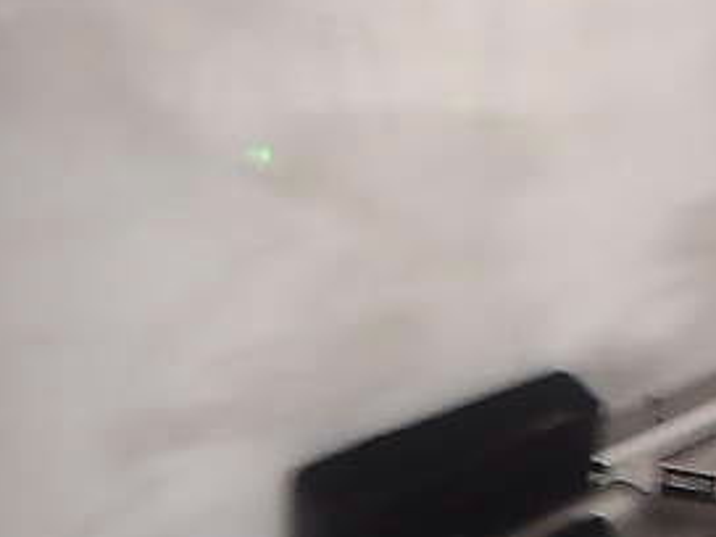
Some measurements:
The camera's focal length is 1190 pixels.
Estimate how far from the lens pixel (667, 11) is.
0.425 m
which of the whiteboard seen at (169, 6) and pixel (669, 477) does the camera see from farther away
Pixel (669, 477)
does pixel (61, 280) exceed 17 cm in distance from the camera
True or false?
True
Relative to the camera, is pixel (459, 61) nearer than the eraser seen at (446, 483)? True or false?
True
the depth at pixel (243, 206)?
0.372 m
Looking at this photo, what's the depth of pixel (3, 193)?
0.332 m
